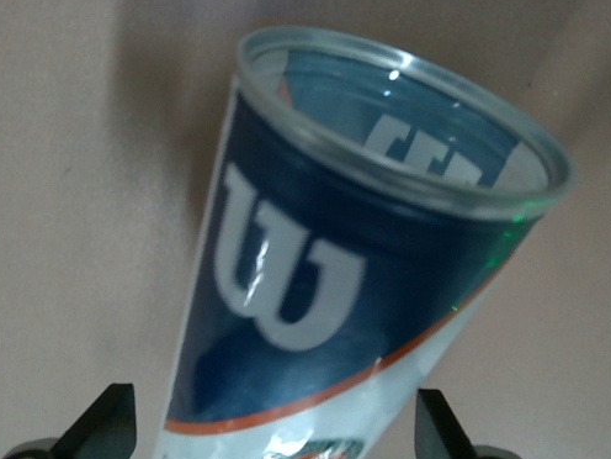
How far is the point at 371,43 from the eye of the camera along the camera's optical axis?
0.427ft

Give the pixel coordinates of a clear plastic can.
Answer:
[327, 304]

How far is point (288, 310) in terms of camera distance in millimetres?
103

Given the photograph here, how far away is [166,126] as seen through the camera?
147 mm

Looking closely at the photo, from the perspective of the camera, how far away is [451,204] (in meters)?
0.091

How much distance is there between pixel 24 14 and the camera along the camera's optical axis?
128 mm

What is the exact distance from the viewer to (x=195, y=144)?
0.151 metres

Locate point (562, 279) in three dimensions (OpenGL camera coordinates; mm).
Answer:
(97, -19, -180)

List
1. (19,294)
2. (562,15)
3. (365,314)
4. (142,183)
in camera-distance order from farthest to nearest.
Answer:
(19,294), (142,183), (562,15), (365,314)

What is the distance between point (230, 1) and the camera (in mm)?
125

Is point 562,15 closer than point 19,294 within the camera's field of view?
Yes

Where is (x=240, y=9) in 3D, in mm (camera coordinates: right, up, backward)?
(-17, 58, -126)

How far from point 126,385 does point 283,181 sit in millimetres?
96

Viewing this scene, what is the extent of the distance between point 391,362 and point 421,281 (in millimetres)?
24

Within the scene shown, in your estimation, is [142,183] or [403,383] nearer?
[403,383]

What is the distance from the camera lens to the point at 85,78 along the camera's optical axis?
13.8 centimetres

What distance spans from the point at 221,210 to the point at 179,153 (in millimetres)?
55

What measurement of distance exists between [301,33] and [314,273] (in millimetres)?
69
